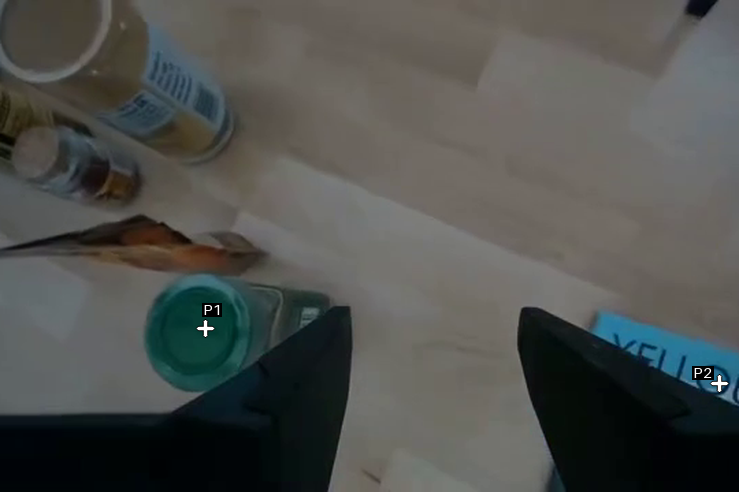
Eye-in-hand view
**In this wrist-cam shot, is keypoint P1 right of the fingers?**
nope

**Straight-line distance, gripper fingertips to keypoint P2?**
About 199 mm straight-line.

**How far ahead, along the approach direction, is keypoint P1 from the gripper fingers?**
Estimated 59 mm.

